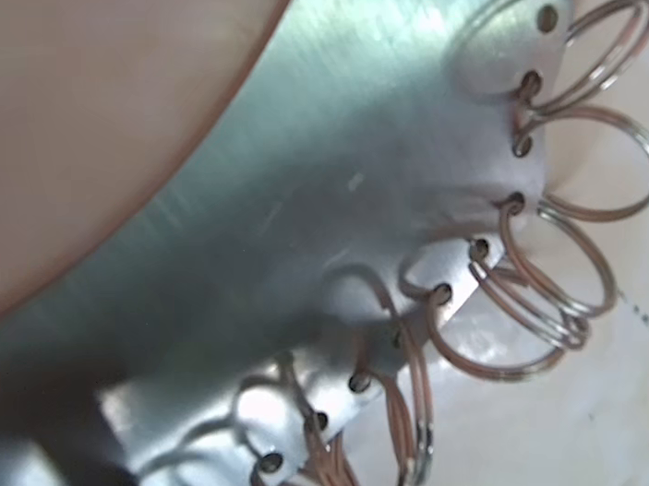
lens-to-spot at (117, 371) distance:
0.098 metres.
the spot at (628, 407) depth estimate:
0.134 metres.
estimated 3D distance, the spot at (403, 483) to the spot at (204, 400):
0.044 metres.
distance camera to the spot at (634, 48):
0.104 metres.
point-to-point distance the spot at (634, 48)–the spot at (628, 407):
0.073 metres.
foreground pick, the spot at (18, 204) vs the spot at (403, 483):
The spot at (18, 204).
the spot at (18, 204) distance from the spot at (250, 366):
0.041 metres.
